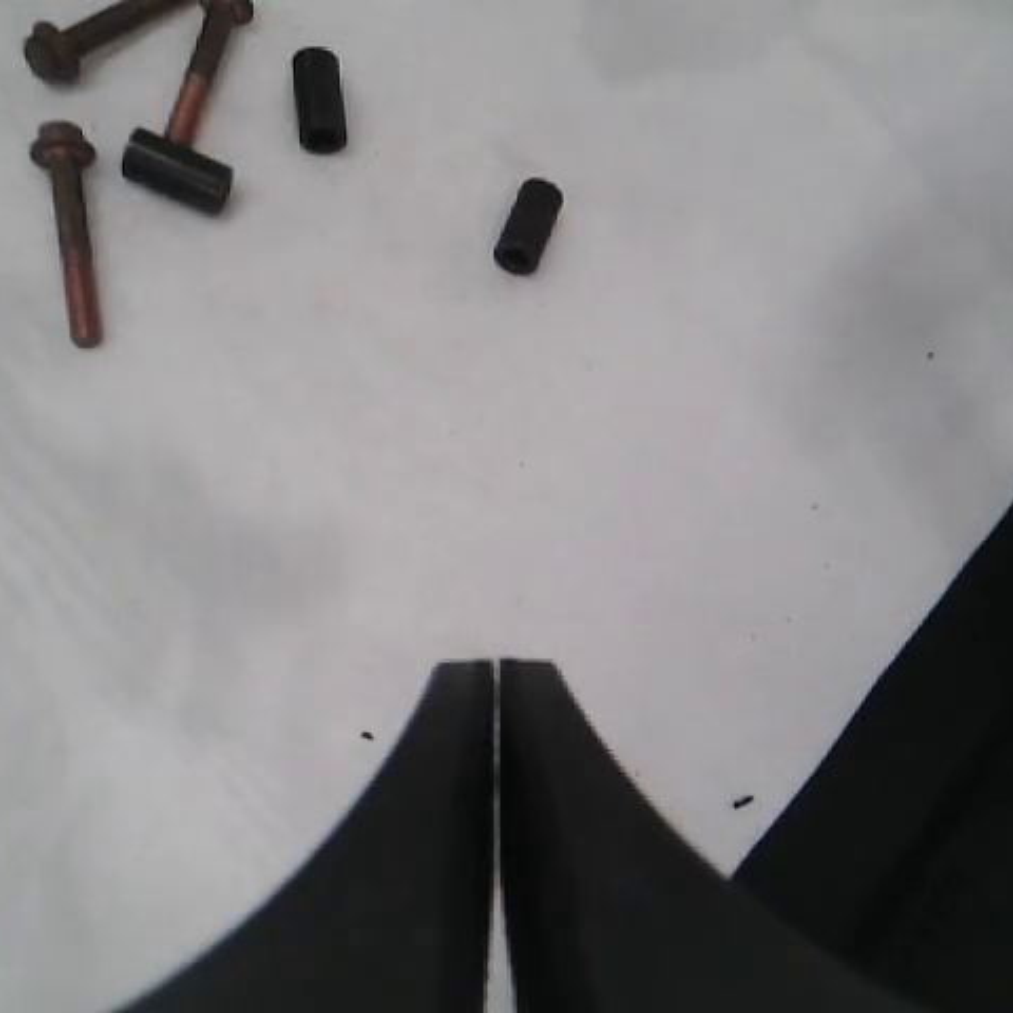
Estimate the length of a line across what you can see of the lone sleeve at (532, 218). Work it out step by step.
Actual span ≈ 3.8 cm
Endpoints: (509, 273), (548, 181)
Span in the image = √((548 - 509)² + (273 - 181)²) = 100 px
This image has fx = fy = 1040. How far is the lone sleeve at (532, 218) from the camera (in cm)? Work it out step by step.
Distance from the camera = focal length · actual span / span in the image = 1040 · 3.8 / 100 = 39.5 cm
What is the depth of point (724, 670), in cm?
37.5
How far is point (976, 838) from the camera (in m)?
0.380
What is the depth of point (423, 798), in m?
0.086
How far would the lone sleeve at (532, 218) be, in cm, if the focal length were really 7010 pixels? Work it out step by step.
Distance from the camera = focal length · actual span / span in the image = 7010 · 3.8 / 100 = 266.4 cm
